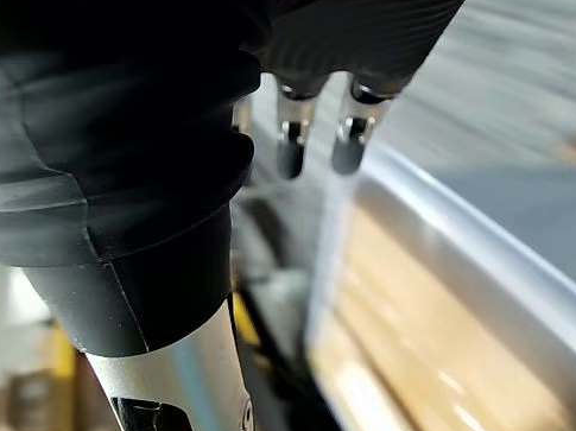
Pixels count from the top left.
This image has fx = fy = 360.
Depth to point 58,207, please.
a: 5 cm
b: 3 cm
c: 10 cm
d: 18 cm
a
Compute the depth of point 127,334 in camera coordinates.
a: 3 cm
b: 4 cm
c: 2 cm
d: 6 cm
d
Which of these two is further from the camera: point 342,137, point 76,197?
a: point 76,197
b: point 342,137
b
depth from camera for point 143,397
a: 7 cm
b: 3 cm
a
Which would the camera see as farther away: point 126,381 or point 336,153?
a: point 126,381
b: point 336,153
b
